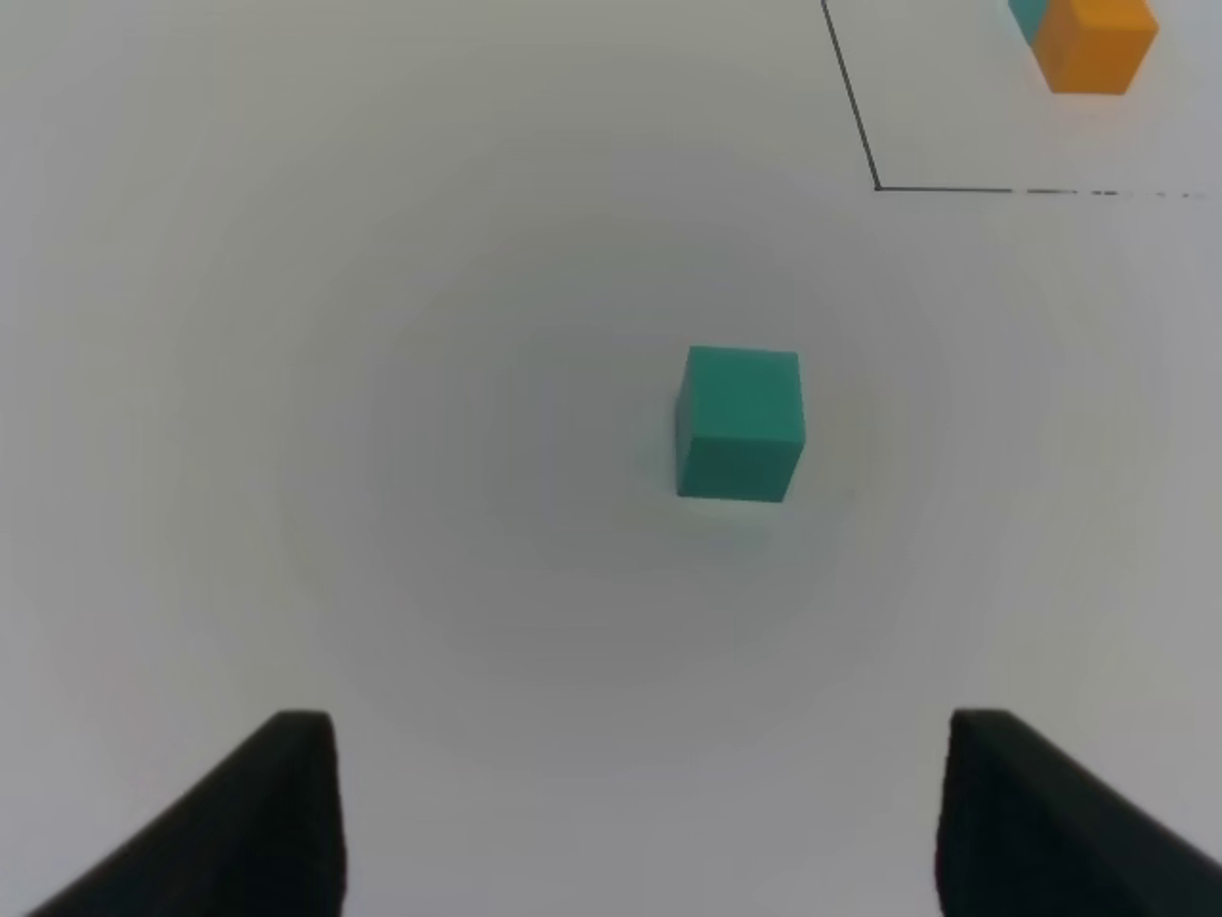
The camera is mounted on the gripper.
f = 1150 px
### If y grows downward from the top of the photo, does the teal cube @ (739, 425) have a bigger y than the orange cube @ (1093, 42)?
yes

### Which way should the orange cube @ (1093, 42) slide to reach the nearer side edge of the photo, left or right?
right

### Along the camera's left-right direction, which way would the orange cube @ (1093, 42) have to move to get farther from the teal cube @ (739, 425): left or right?
right

### If a sensor reports each object's distance from the lens in meters, which reading would be higher, the teal cube @ (739, 425) or the orange cube @ (1093, 42)?
the orange cube

